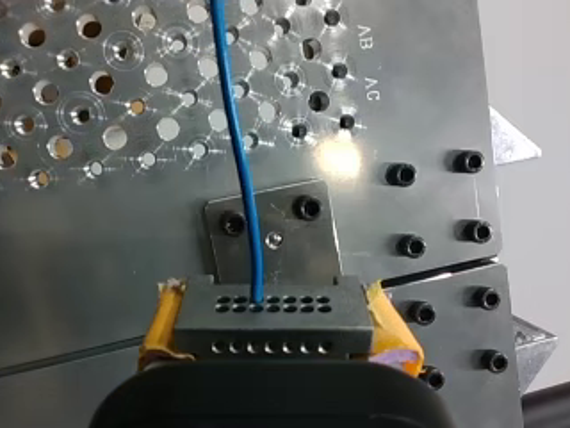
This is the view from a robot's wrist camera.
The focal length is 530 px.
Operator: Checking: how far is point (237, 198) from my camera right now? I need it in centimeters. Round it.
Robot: 21 centimeters.
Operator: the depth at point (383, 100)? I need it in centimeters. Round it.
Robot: 22 centimeters.
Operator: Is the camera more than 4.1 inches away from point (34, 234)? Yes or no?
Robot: Yes.
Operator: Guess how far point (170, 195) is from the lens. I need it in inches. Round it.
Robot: 8 inches.
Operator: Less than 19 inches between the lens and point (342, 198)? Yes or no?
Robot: Yes.
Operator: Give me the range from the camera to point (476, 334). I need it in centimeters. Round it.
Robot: 24 centimeters.
